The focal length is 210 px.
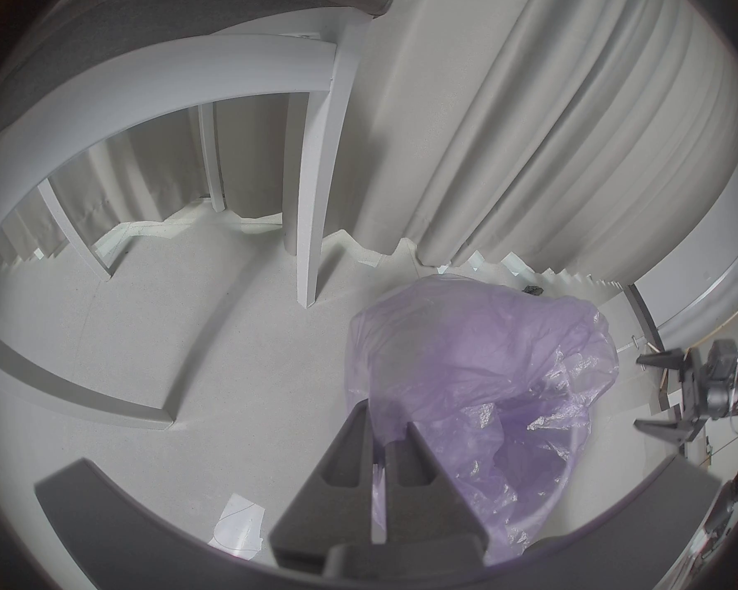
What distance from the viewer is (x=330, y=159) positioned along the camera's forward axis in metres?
0.19

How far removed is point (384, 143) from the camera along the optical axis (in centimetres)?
33.4

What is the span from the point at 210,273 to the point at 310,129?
1.259ft

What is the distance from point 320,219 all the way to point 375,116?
0.23 meters

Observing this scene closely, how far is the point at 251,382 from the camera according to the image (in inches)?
12.49

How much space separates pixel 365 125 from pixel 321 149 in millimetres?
212

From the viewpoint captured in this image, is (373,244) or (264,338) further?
(373,244)

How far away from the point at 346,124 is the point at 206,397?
496 millimetres

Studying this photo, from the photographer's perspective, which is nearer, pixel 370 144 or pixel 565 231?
pixel 370 144

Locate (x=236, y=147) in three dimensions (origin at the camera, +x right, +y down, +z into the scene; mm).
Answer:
(-260, -286, 325)

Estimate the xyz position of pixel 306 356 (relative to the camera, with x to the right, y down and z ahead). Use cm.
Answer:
(-11.1, 10.9, 36.9)

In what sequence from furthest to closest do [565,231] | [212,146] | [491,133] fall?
[565,231], [212,146], [491,133]

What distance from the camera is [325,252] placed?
1.678 ft

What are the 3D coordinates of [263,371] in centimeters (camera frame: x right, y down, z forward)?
(-17.9, 13.0, 33.2)

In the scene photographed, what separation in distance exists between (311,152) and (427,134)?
226 millimetres

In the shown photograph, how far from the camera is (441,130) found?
0.28 m

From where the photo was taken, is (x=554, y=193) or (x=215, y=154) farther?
(x=554, y=193)

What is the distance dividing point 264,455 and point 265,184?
511 millimetres

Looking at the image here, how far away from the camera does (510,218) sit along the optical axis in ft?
1.74

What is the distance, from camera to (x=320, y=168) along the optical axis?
19.0 centimetres

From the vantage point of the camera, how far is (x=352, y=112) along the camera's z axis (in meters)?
0.27

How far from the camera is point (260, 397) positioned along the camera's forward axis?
1.014ft

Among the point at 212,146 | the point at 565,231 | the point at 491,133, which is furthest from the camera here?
the point at 565,231
